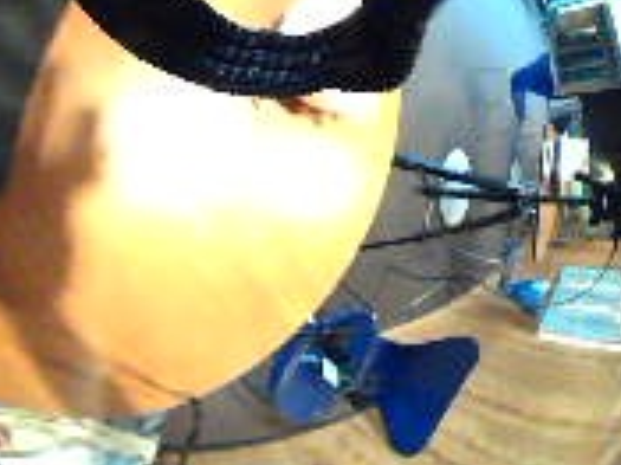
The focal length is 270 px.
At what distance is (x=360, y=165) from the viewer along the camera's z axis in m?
0.368

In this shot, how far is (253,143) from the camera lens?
26.4cm

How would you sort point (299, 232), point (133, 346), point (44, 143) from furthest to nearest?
point (299, 232) > point (133, 346) > point (44, 143)

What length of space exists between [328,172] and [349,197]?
0.169 feet

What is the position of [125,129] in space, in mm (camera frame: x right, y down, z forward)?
(-162, -85, 187)

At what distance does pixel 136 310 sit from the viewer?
232mm

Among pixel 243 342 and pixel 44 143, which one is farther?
pixel 243 342

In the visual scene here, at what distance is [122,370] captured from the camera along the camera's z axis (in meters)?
0.234

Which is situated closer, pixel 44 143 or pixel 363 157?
pixel 44 143

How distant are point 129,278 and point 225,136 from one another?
0.557 ft

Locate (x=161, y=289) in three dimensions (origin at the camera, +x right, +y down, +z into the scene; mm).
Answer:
(-143, 63, 242)

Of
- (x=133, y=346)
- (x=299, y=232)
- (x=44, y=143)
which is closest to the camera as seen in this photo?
(x=44, y=143)

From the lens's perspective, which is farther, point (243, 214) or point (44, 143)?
point (243, 214)

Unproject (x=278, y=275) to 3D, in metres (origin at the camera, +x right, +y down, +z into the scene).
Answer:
(-0.036, 0.051, 0.319)

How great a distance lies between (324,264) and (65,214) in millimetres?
298

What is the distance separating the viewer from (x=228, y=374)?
12.46 inches

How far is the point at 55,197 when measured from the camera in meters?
0.164

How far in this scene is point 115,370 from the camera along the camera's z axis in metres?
0.230

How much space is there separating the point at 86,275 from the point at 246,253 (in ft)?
0.536

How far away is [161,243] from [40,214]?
0.116 m

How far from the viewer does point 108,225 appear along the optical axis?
0.198 meters

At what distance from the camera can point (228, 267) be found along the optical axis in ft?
0.921

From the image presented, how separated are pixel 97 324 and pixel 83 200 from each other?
12.6 cm
